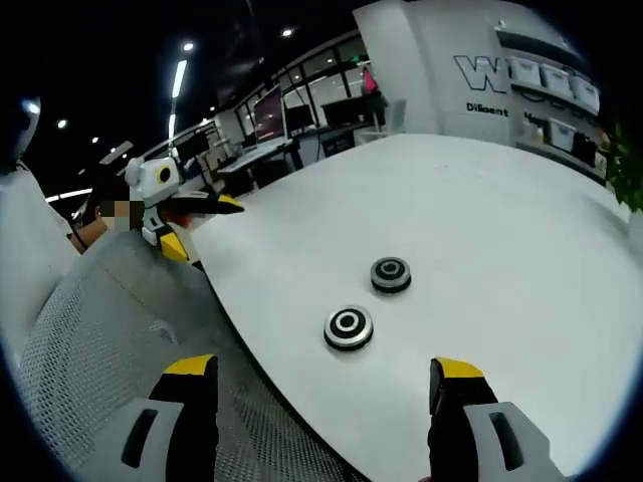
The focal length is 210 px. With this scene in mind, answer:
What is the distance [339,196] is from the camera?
17.30 inches

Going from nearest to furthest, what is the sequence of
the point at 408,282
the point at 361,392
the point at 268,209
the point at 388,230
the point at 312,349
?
the point at 361,392 → the point at 312,349 → the point at 408,282 → the point at 388,230 → the point at 268,209

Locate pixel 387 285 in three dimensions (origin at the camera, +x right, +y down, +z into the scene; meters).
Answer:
(0.062, 0.031, 0.203)

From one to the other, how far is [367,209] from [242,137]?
532.4cm

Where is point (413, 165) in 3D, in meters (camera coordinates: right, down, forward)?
(0.240, -0.240, 0.503)

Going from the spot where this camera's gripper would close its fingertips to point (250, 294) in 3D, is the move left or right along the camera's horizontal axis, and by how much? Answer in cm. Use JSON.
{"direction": "left", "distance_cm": 10.2}

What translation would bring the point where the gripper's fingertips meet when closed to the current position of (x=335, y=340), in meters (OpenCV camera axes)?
(0.005, 0.012, 0.045)

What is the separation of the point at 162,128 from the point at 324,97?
3.493m

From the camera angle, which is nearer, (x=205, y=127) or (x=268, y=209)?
(x=268, y=209)

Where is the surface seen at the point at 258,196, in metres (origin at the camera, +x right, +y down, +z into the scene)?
(-0.197, -0.173, 0.600)

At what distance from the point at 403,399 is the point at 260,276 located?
0.780 ft

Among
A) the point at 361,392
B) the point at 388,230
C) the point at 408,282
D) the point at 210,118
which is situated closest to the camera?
the point at 361,392

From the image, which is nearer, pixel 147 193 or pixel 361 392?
pixel 361 392

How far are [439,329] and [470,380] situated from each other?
103 millimetres

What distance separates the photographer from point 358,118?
2.321 m

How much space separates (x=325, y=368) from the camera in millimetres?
167

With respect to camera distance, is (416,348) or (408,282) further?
(408,282)

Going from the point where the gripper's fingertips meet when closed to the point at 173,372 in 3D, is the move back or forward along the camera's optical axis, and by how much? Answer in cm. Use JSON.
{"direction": "back", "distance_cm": 5.5}

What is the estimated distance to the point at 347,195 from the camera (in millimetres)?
433

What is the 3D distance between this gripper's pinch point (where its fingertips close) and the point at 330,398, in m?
0.058

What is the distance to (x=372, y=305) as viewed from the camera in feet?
0.682

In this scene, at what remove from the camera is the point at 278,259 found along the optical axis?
313 mm

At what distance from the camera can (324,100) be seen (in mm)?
2979

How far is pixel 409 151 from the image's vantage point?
62.5 cm

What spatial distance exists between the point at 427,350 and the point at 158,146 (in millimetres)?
5754

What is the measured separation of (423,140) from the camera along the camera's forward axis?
2.450 feet

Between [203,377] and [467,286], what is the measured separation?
0.779 ft
